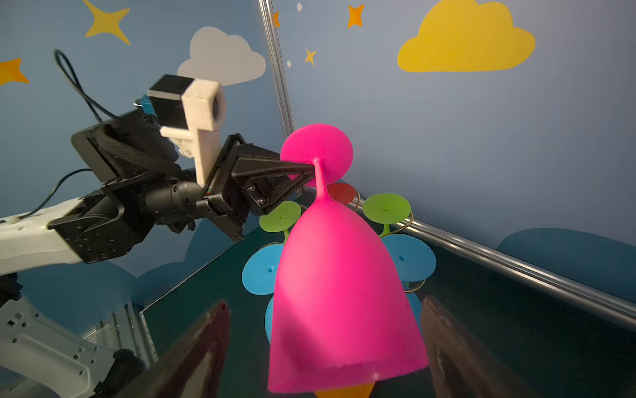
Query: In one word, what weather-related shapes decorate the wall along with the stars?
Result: Clouds
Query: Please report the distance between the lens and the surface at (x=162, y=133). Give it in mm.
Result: It's 191 millimeters away.
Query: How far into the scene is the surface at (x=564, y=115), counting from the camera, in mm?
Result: Around 407 millimeters.
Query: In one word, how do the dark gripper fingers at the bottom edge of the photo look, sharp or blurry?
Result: Blurry
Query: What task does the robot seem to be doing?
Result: The robot seems to be holding an upside-down pink cup-like object by its stem to move it.
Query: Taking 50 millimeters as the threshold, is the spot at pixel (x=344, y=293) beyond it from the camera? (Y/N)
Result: Y
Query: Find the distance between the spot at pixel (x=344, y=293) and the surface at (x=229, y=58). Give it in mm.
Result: Close to 835 millimeters.
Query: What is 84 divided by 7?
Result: 84 divided by 7 is 12.
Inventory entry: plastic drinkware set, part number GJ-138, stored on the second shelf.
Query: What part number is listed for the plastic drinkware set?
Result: GJ-138
